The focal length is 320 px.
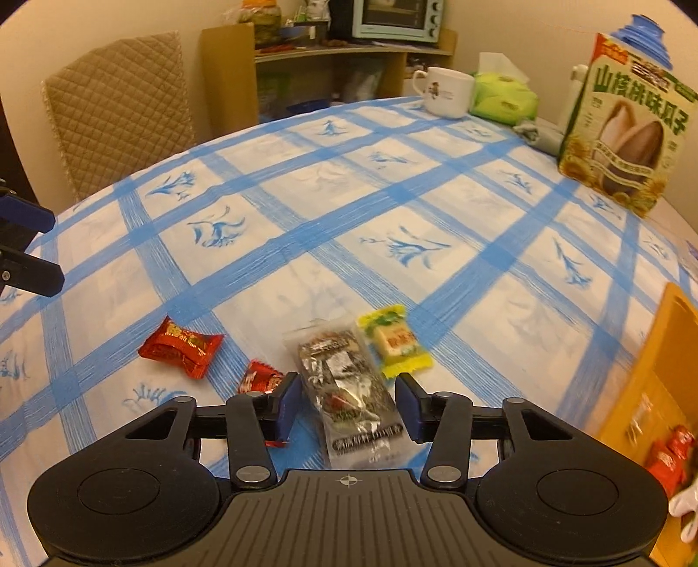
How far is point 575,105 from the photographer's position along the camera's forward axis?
334 mm

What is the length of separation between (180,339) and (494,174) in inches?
15.15

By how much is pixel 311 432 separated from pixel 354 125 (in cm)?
42.2

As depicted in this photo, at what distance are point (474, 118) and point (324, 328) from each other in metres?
0.551

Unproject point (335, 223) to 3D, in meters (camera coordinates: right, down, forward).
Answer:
(-0.012, -0.066, 0.272)

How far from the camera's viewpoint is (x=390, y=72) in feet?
3.252

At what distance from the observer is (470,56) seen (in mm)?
993

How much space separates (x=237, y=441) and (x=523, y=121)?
2.224 feet

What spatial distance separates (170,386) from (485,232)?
284mm

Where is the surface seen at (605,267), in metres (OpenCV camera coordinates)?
(0.274, -0.037, 0.268)

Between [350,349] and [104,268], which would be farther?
[104,268]

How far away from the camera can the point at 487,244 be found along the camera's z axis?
0.884 feet

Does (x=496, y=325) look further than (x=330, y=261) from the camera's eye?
No

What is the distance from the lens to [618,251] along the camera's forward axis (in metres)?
0.291

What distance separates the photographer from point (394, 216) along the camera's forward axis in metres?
0.285

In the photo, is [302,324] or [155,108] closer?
[302,324]

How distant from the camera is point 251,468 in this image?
0.192ft

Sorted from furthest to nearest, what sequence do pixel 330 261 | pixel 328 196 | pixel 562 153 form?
pixel 562 153, pixel 328 196, pixel 330 261

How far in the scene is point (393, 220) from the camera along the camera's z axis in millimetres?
281

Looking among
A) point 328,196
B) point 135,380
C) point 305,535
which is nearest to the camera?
point 305,535

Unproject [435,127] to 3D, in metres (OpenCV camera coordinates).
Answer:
(0.135, -0.274, 0.449)

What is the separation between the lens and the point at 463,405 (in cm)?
8.6

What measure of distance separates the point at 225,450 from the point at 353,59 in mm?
1409
